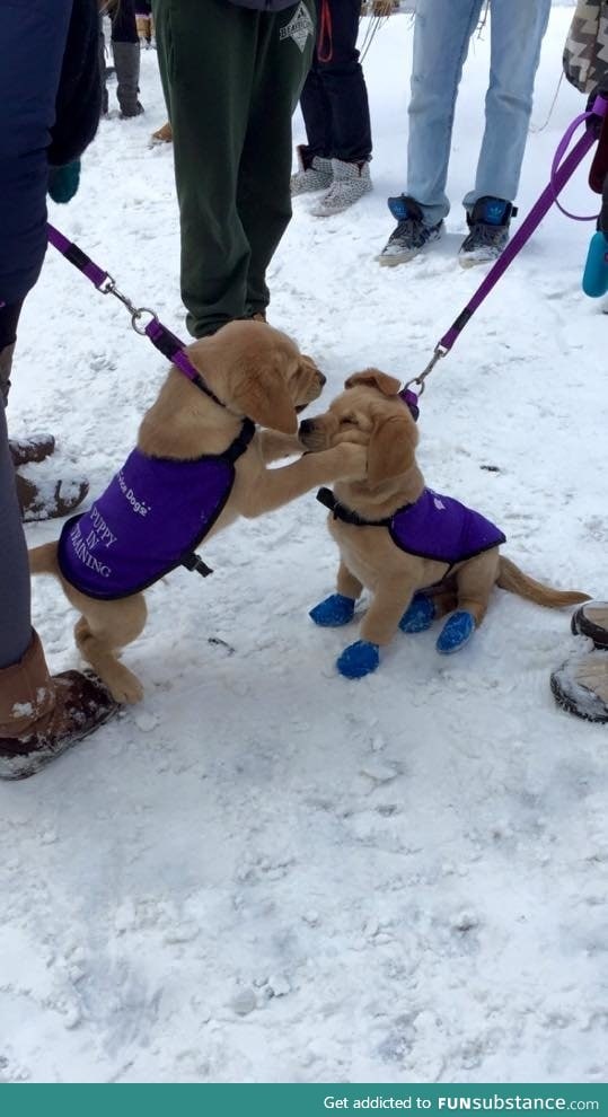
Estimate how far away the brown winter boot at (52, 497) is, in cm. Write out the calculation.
Edge pixels: (17, 491), (88, 491)
True size ≈ 24.3 cm
Apparent size = 88 - 17 = 71 px
Focal length ≈ 890 px
Depth = focal length × true size / apparent size = 890 × 24.3 / 71 = 304.6 cm
